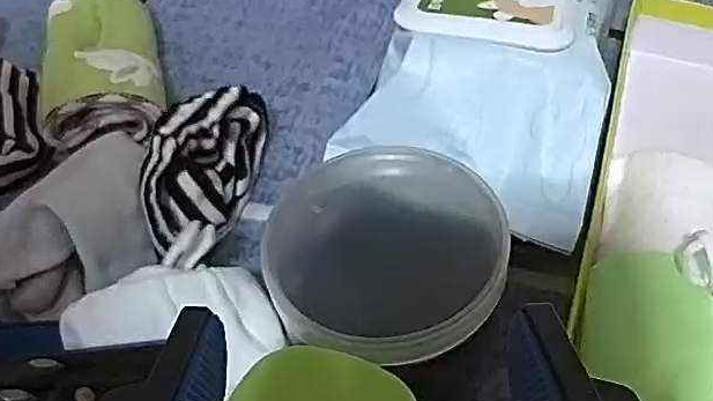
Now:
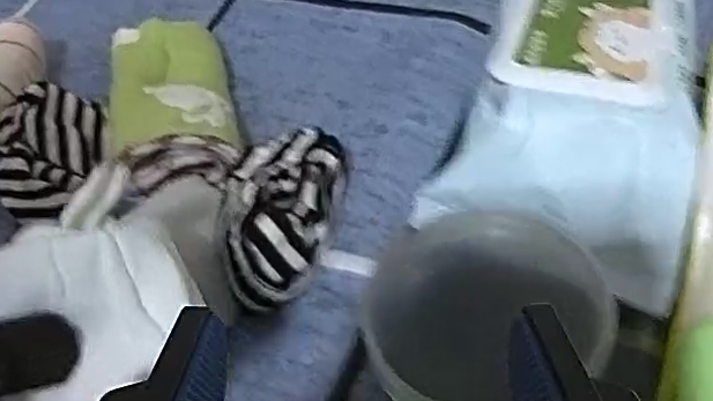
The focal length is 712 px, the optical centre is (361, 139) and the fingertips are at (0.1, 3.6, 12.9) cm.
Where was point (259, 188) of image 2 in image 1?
[179, 144]
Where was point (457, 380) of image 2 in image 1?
[354, 311]
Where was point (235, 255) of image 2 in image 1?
[153, 210]
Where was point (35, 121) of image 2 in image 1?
out of view
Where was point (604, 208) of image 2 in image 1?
[508, 147]
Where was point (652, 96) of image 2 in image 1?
[559, 39]
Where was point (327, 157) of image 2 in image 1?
[249, 114]
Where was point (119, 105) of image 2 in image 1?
[50, 70]
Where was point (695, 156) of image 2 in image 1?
[605, 99]
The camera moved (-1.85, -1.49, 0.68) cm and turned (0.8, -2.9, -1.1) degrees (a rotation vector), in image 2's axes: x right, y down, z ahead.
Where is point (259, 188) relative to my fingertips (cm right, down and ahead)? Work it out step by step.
In image 1: (179, 144)
Lens distortion: too large to triangulate
Depth ≈ 25.6 cm
Right of the camera = (x - centre x) * depth / focal length = (259 - 361) * 25.6 / 712 = -3.7 cm
Down from the camera = (y - centre y) * depth / focal length = (188 - 139) * 25.6 / 712 = 1.8 cm
Offset = (right, down, depth) - fingertips = (-3.7, 1.8, 25.6) - (0.1, 3.6, 12.9) = (-3.8, -1.8, 12.7) cm
If I closed now, would that point be between the fingertips? no
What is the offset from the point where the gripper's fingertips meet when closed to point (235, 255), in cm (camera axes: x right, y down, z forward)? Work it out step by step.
In image 1: (153, 210)
Lens distortion: too large to triangulate
Depth ≈ 24.9 cm
Right of the camera = (x - centre x) * depth / focal length = (235 - 361) * 24.9 / 712 = -4.4 cm
Down from the camera = (y - centre y) * depth / focal length = (255 - 139) * 24.9 / 712 = 4.1 cm
Offset = (right, down, depth) - fingertips = (-4.4, 4.1, 24.9) - (0.1, 3.6, 12.9) = (-4.5, 0.5, 12.0) cm
If I closed now, would that point be between the fingertips? no
